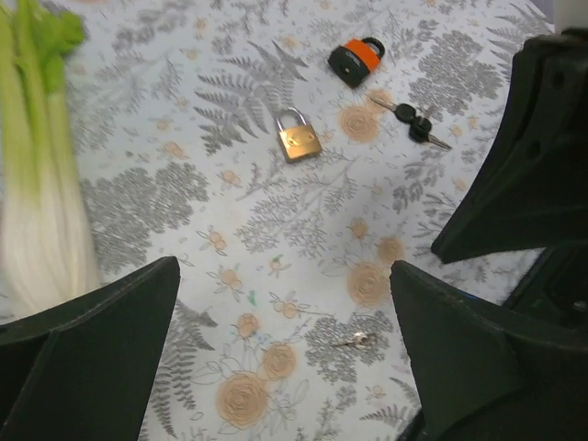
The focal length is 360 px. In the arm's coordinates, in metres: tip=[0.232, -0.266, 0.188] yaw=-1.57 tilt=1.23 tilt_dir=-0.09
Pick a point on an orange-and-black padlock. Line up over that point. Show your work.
Orange-and-black padlock: pixel (354, 60)
Where the gripper would land: (235, 309)
Gap right in the image ~ 0.105 m
Gap up in the image ~ 0.256 m
Image right, in the arm's axes = (cos(yaw), sin(yaw)) = (cos(-1.57), sin(-1.57)) = (0.001, -1.000)
Image up, in the arm's axes = (-sin(yaw), cos(yaw)) = (1.000, 0.001)
Move = gap right * image right + gap up * image up = 0.105 * (0.001, -1.000) + 0.256 * (1.000, 0.001) = (0.256, -0.105) m
Target = tip + move = (0.232, -0.266) + (0.256, -0.105) = (0.488, -0.371) m
Distance to move = sqrt(0.256**2 + (-0.105)**2) = 0.277 m
Lined up to begin with (within 0.02 m)? 0.277 >= 0.02, so no
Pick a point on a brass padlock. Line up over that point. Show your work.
Brass padlock: pixel (299, 140)
Where the gripper would land: (235, 309)
Gap right in the image ~ 0.050 m
Gap up in the image ~ 0.161 m
Image right, in the arm's axes = (cos(yaw), sin(yaw)) = (cos(-1.57), sin(-1.57)) = (0.001, -1.000)
Image up, in the arm's axes = (-sin(yaw), cos(yaw)) = (1.000, 0.001)
Move = gap right * image right + gap up * image up = 0.050 * (0.001, -1.000) + 0.161 * (1.000, 0.001) = (0.161, -0.050) m
Target = tip + move = (0.232, -0.266) + (0.161, -0.050) = (0.393, -0.316) m
Distance to move = sqrt(0.161**2 + (-0.050)**2) = 0.169 m
Lined up to begin with (within 0.02 m)? 0.169 >= 0.02, so no
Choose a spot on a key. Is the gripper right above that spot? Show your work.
Key: pixel (405, 112)
Where the gripper would land: (235, 309)
Gap right in the image ~ 0.173 m
Gap up in the image ~ 0.217 m
Image right, in the arm's axes = (cos(yaw), sin(yaw)) = (cos(-1.57), sin(-1.57)) = (0.001, -1.000)
Image up, in the arm's axes = (-sin(yaw), cos(yaw)) = (1.000, 0.001)
Move = gap right * image right + gap up * image up = 0.173 * (0.001, -1.000) + 0.217 * (1.000, 0.001) = (0.217, -0.173) m
Target = tip + move = (0.232, -0.266) + (0.217, -0.173) = (0.449, -0.439) m
Distance to move = sqrt(0.217**2 + (-0.173)**2) = 0.278 m
Lined up (within 0.02 m)? 0.278 >= 0.02, so no
